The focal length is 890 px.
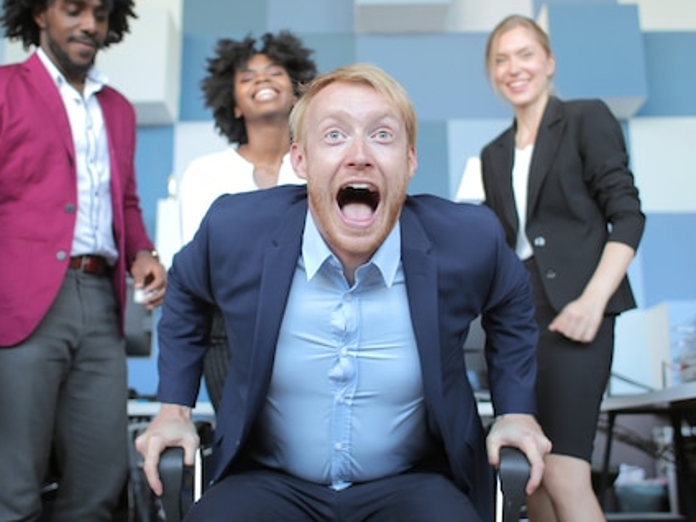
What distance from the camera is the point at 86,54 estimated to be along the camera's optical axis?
247cm

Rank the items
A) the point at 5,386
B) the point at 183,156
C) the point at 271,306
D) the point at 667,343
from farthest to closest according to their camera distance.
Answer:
the point at 183,156 → the point at 667,343 → the point at 5,386 → the point at 271,306

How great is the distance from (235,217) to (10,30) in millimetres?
1441

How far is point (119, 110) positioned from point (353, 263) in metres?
1.27

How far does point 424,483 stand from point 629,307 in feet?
3.06

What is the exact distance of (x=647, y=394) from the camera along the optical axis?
2938 mm

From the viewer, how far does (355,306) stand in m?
1.57

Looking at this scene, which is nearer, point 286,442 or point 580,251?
point 286,442

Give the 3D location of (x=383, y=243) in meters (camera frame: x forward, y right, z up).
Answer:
(1.59, 0.06, 0.03)

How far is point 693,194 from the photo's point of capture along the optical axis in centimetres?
524

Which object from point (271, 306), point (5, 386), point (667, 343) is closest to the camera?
point (271, 306)

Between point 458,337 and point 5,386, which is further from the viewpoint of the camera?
point 5,386

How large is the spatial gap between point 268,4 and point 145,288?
136 inches

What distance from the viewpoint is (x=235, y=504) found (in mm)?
1416

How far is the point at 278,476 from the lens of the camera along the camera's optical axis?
156 centimetres

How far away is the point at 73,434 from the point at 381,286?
3.64 feet

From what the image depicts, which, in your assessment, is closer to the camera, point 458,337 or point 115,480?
point 458,337

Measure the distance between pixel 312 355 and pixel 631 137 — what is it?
4222mm

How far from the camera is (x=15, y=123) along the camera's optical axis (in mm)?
2283

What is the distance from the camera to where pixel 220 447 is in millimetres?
1571

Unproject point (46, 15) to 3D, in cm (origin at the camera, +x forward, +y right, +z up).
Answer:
(254, -86, 70)

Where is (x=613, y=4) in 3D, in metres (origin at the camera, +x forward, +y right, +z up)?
(5.19, 1.55, 1.50)

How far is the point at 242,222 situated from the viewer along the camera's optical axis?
63.3 inches
